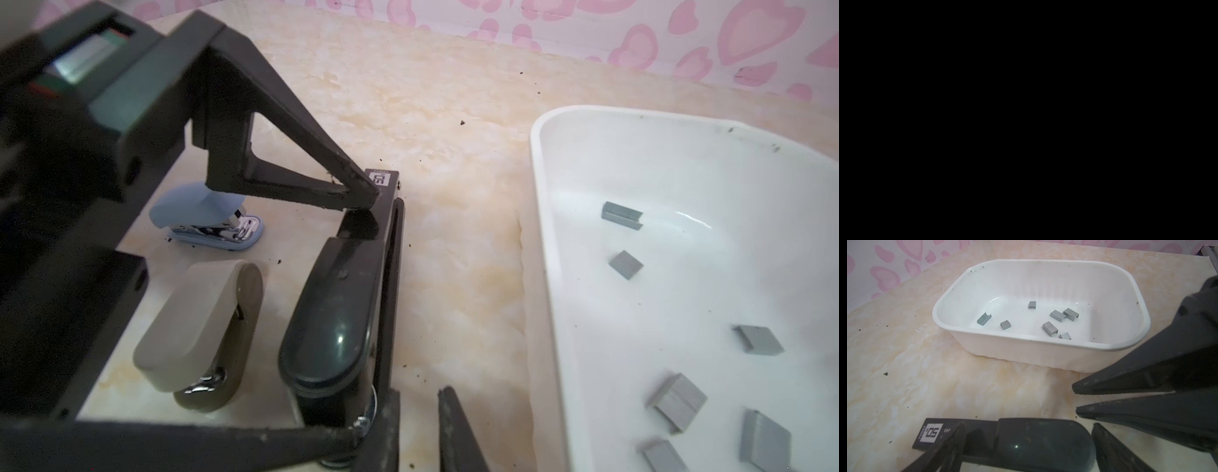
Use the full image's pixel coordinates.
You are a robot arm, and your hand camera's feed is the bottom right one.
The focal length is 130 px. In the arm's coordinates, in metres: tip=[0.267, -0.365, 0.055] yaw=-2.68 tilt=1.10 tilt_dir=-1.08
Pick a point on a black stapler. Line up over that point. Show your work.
Black stapler: pixel (1038, 440)
Going straight down, the gripper lands at: (1026, 430)
Offset right in the image ≈ 0.008 m
Offset up in the image ≈ -0.007 m
Image right, in the arm's axes = (cos(yaw), sin(yaw)) = (cos(-2.68), sin(-2.68)) = (-0.895, -0.445)
Image up, in the arm's axes = (-sin(yaw), cos(yaw)) = (0.445, -0.895)
Move = offset right × image right + offset up × image up = 0.008 × (-0.895, -0.445) + (-0.007) × (0.445, -0.895) = (-0.010, 0.003) m
Goal = tip + move = (0.267, -0.365) + (-0.010, 0.003) = (0.257, -0.362) m
Distance to move = √((-0.010)² + 0.003²) = 0.010 m
Lined up to begin with (within 0.02 m)? 0.010 < 0.02, so yes
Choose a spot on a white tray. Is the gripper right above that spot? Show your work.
White tray: pixel (937, 308)
Going straight down, the gripper lands at: (1026, 430)
Offset right in the image ≈ -0.109 m
Offset up in the image ≈ 0.128 m
Image right, in the arm's axes = (cos(yaw), sin(yaw)) = (cos(-2.68), sin(-2.68)) = (-0.895, -0.445)
Image up, in the arm's axes = (-sin(yaw), cos(yaw)) = (0.445, -0.895)
Move = offset right × image right + offset up × image up = -0.109 × (-0.895, -0.445) + 0.128 × (0.445, -0.895) = (0.155, -0.066) m
Goal = tip + move = (0.267, -0.365) + (0.155, -0.066) = (0.422, -0.431) m
Distance to move = √(0.155² + (-0.066)²) = 0.168 m
Lined up (within 0.02 m)? 0.168 ≥ 0.02, so no
